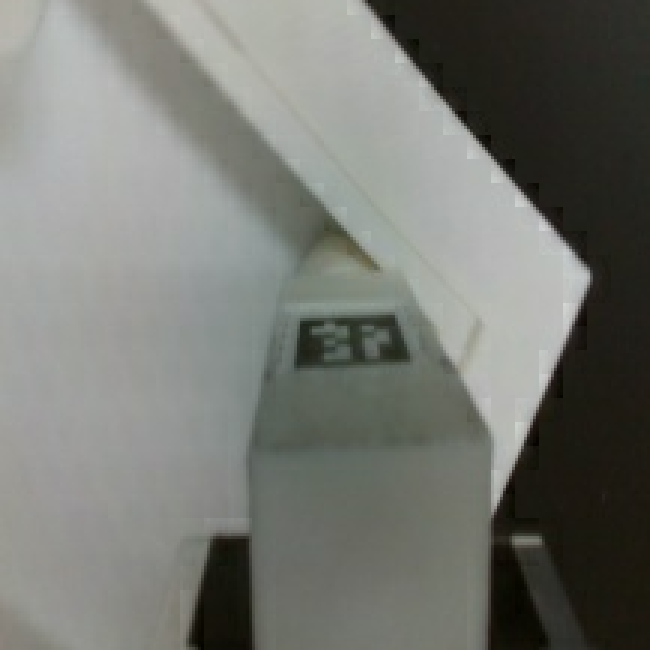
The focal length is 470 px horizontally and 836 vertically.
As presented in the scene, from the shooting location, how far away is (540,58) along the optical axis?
13.9 centimetres

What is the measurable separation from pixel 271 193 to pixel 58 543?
0.326 ft

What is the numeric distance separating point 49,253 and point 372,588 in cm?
12.7

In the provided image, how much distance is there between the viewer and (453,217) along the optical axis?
11.8 centimetres

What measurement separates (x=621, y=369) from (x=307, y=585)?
0.14m

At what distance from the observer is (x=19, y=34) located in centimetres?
13.5

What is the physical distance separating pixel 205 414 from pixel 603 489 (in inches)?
5.31

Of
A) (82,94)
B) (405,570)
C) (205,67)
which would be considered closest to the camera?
(405,570)

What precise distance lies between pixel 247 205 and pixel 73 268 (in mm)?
55

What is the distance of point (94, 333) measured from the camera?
0.490ft

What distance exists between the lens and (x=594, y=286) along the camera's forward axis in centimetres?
15.0

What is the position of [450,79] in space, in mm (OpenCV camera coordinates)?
(37, -41, 140)

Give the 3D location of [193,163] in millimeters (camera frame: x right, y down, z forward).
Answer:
(-39, -27, 141)

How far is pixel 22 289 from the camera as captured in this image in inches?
5.79

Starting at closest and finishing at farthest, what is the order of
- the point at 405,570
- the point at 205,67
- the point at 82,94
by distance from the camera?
the point at 405,570
the point at 205,67
the point at 82,94

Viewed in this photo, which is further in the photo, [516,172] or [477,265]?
[516,172]

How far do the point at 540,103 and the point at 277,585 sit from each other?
121 millimetres

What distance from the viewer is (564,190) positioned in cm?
14.5

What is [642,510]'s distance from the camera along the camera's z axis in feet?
0.53

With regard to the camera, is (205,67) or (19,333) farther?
(19,333)

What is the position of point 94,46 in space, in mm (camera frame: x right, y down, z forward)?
(-66, -45, 136)

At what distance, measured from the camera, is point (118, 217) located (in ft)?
0.47
